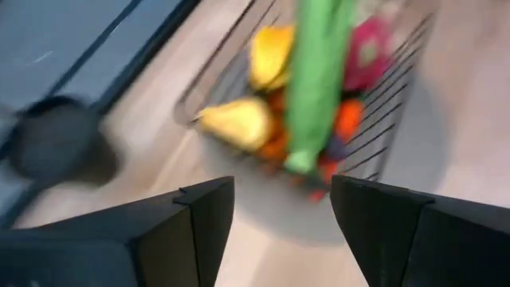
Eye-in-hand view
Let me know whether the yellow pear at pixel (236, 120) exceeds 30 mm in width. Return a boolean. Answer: true
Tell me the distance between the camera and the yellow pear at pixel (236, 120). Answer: 342 mm
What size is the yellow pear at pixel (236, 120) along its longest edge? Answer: 95 mm
